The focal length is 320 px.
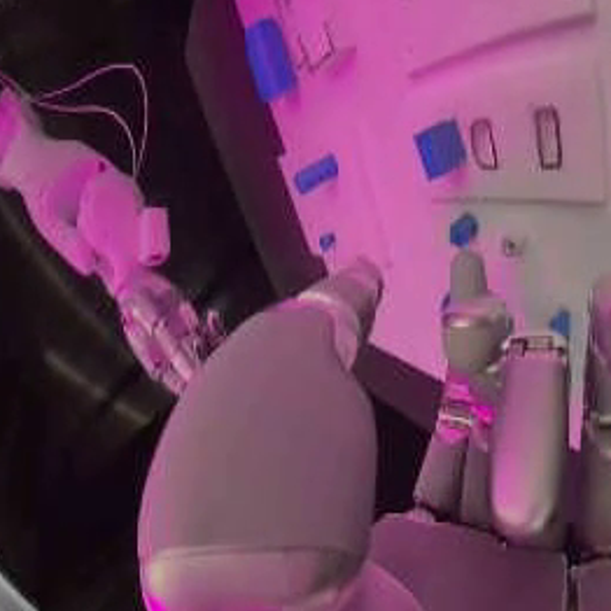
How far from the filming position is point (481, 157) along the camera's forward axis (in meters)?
0.144

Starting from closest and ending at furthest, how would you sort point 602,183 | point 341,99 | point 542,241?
point 602,183 → point 542,241 → point 341,99

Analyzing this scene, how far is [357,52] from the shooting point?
0.636 feet

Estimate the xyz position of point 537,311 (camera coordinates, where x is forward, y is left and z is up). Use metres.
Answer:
(0.157, -0.140, -0.001)

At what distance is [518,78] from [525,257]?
0.083 metres

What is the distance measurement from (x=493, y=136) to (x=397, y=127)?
0.074m

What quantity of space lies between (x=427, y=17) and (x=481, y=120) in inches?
2.11

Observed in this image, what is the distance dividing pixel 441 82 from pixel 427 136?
0.112 ft

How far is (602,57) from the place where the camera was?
0.072 m

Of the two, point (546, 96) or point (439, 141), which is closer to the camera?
point (546, 96)

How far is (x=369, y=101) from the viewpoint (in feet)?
0.678

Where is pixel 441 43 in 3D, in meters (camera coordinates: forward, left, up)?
(0.133, -0.062, 0.111)

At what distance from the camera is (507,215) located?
0.151 m

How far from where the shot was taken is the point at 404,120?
185mm

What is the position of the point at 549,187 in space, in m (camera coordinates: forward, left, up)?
(0.116, -0.112, 0.049)

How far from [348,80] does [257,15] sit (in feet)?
0.466

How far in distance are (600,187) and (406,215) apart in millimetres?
148

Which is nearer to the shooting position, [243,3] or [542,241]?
[542,241]

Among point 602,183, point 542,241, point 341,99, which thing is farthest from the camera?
point 341,99

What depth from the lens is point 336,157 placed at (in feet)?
0.885

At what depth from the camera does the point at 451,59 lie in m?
0.137

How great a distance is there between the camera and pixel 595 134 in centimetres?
8.6
